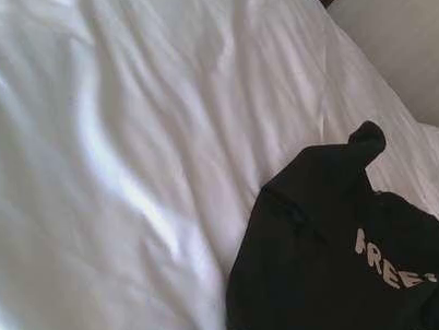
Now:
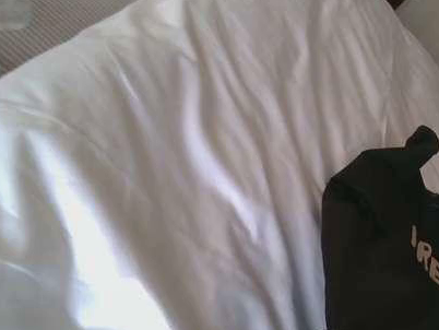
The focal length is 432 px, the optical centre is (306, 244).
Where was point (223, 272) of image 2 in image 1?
[134, 302]
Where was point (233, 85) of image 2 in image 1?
[144, 76]
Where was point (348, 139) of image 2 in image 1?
[284, 137]
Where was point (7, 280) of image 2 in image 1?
out of view
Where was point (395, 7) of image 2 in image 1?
[326, 5]
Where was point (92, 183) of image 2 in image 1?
out of view
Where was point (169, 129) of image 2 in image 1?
[57, 127]
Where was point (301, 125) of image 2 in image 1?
[230, 121]
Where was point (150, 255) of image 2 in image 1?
[25, 291]
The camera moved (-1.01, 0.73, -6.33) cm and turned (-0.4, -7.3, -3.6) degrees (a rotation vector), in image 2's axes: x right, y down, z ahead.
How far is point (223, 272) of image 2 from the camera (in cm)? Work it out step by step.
Same point in image 1: (134, 302)
Lens distortion: small
With the camera's turn undone = (134, 302) rotated by (0.4, 7.3, 3.6) degrees = (192, 288)
Parallax in x = 192 - 223 = -31 px
Pixels from centre = 192 - 306 = -114 px
Depth = (focal length * move right - pixels from centre * move ahead) / parallax = (432 * (-1.01) - (-114) * (-6.33)) / (-31) = (-436.32 - 721.62) / (-31) = -1157.94 / (-31) = 37.4 cm
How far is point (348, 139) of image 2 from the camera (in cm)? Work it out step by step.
Same point in image 1: (284, 137)
Lens distortion: small
With the camera's turn undone = (284, 137) rotated by (0.4, 7.3, 3.6) degrees = (346, 134)
Parallax in y = 134 - 139 = -5 px, too small to triangulate
Depth ≈ 69.2 cm
